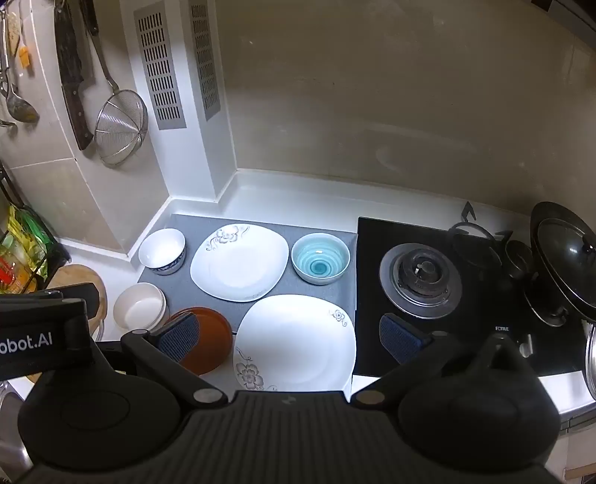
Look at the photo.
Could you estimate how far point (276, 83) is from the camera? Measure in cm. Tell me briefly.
57 centimeters.

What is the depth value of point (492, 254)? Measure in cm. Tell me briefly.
Roughly 56 centimeters from the viewpoint.

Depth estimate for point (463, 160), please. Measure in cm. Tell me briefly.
Somewhere near 60 centimeters.

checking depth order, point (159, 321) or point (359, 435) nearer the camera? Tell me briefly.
It's point (359, 435).

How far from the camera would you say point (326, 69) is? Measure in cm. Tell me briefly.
Approximately 52 centimeters.

